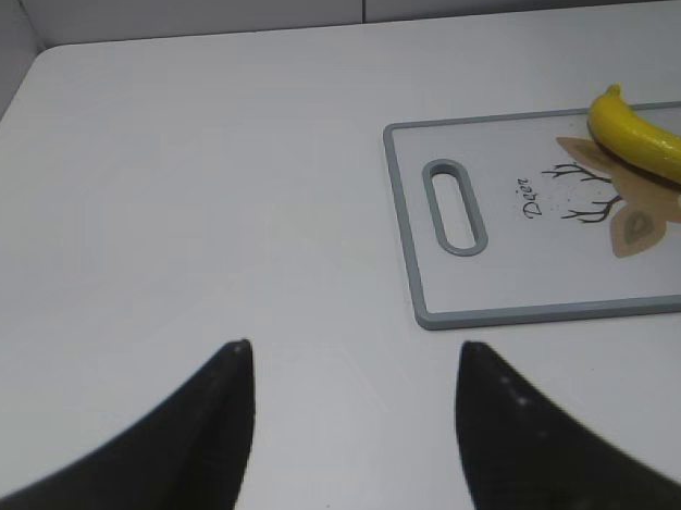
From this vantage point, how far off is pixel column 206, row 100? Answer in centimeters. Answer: 56 centimeters.
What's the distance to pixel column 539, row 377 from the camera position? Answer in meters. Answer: It's about 0.36 meters away.
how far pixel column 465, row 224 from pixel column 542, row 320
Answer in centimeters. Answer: It's about 10 centimeters.
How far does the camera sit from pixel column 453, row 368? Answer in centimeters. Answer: Approximately 36 centimeters.
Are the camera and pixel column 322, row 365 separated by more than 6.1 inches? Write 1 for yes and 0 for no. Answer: 1
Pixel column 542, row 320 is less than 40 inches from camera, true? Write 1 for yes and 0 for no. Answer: 1
